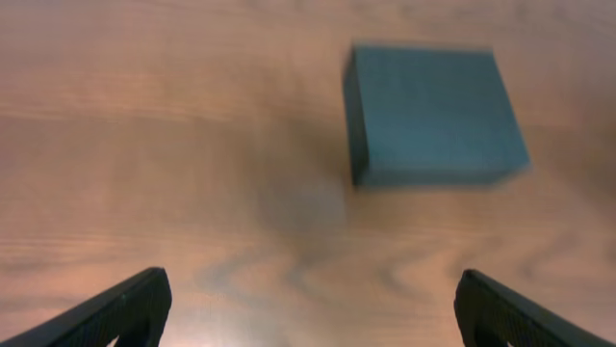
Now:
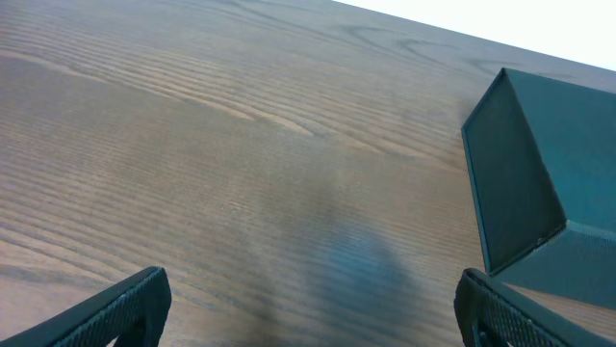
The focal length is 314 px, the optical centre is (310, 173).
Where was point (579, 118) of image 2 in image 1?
[397, 77]
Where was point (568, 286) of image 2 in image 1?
[395, 183]
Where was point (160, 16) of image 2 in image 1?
[76, 29]
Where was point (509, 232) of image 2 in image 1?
[358, 162]
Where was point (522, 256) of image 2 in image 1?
[362, 177]
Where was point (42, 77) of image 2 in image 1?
[17, 123]
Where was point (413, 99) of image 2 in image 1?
[305, 60]
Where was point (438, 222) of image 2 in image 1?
[324, 160]
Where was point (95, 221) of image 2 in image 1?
[115, 218]
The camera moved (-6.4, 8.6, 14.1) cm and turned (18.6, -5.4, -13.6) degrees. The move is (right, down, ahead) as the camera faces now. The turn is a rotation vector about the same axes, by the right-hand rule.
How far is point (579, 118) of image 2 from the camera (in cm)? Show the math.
Same point in image 1: (397, 77)
Lens distortion: small
With the camera's turn undone = (397, 77) rotated by (-18.6, 5.4, 13.6) degrees = (435, 206)
Shift in x = 435 - 579 = -144 px
Pixels from centre = 435 - 310 = 125 px
Depth = (focal length × move right - pixels from centre × move ahead) / shift = (314 × (-6.4) - 125 × 14.1) / (-144) = (-2009.6 - 1762.5) / (-144) = -3772.1 / (-144) = 26.2 cm
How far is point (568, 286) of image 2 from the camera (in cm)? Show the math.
Same point in image 1: (395, 183)
Lens distortion: small
With the camera's turn undone = (395, 183) rotated by (-18.6, 5.4, 13.6) degrees = (418, 318)
Shift in x = 418 - 568 = -150 px
Pixels from centre = 418 - 310 = 108 px
Depth = (focal length × move right - pixels from centre × move ahead) / shift = (314 × (-6.4) - 108 × 14.1) / (-150) = (-2009.6 - 1522.8) / (-150) = -3532.4 / (-150) = 23.5 cm
